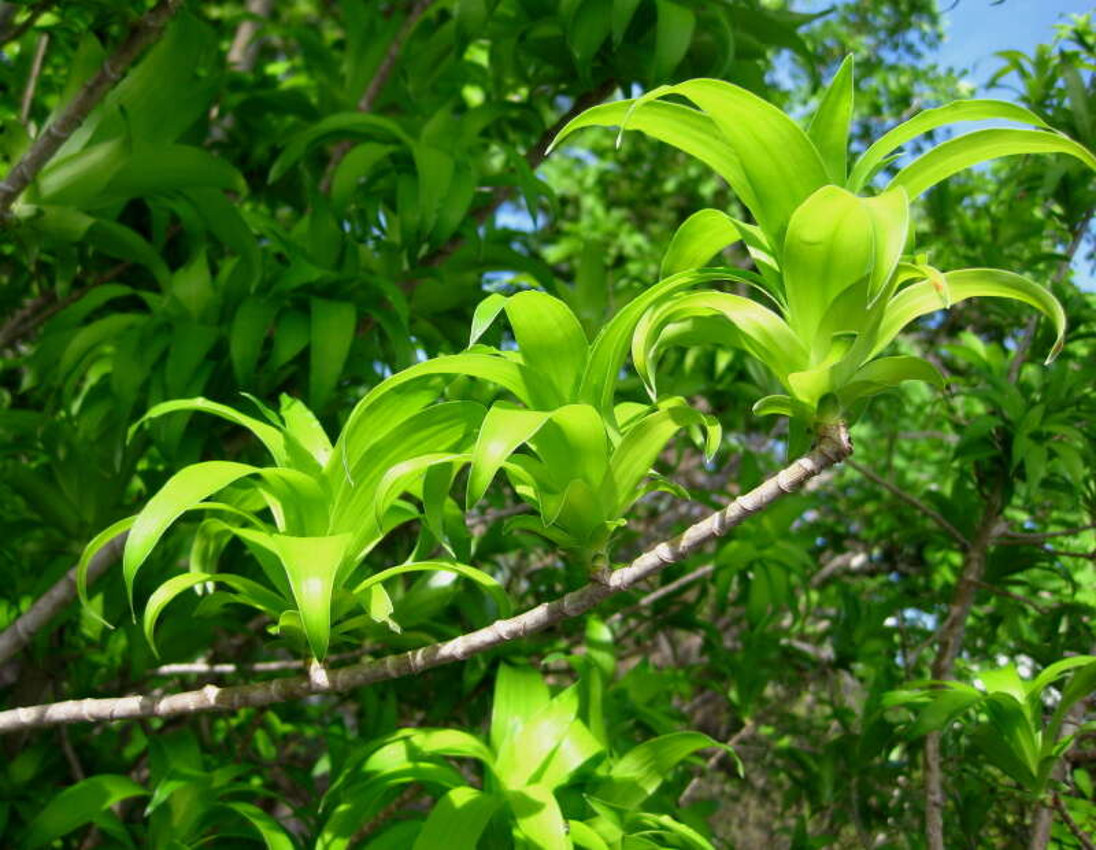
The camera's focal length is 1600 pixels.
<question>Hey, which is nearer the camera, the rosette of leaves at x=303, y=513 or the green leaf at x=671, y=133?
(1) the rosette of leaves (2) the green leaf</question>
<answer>(2)</answer>
